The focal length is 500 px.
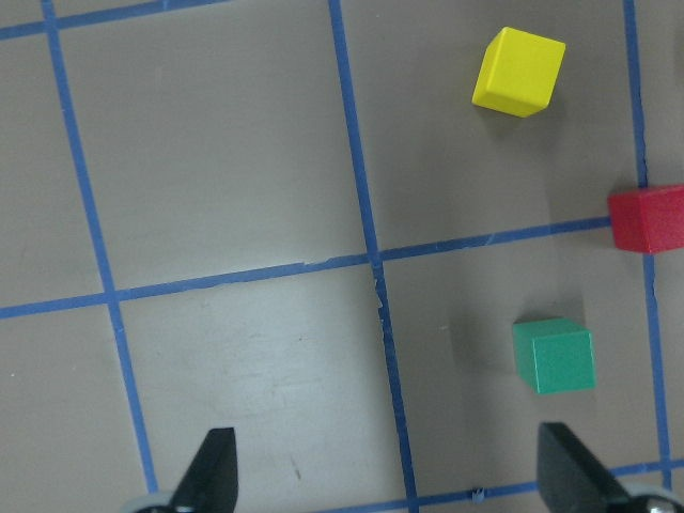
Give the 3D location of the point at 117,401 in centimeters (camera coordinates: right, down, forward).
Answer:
(-21.0, 13.2, 45.7)

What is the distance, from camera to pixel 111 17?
416 mm

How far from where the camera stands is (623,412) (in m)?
0.458

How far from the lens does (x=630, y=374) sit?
0.454 metres

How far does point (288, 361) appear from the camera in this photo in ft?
1.485

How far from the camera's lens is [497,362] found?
453mm

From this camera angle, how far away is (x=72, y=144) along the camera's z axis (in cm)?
42.9

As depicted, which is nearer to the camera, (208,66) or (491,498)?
(208,66)

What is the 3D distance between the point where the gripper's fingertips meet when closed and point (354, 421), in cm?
31.4

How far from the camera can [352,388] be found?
0.456 m

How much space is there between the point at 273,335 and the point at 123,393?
0.491ft

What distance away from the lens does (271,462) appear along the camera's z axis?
465 mm

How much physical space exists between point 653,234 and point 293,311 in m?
0.303

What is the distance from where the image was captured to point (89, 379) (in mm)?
455

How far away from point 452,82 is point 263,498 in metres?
0.416

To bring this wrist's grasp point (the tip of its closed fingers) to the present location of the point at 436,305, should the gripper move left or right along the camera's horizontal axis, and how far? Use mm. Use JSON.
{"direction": "right", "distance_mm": 70}

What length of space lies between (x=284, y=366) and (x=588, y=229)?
29.8cm

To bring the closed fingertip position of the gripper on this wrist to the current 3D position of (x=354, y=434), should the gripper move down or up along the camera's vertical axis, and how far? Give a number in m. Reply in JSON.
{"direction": "down", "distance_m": 0.106}

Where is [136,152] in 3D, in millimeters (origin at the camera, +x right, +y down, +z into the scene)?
(-181, -92, 430)

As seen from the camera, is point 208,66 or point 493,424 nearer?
point 208,66

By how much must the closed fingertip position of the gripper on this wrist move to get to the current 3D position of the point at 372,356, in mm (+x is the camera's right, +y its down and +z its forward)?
(13, 32, 292)

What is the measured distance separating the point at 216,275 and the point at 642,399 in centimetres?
40.7

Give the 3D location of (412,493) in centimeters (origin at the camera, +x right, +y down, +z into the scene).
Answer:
(6.3, 22.2, 46.8)

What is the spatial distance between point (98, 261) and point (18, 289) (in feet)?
0.257
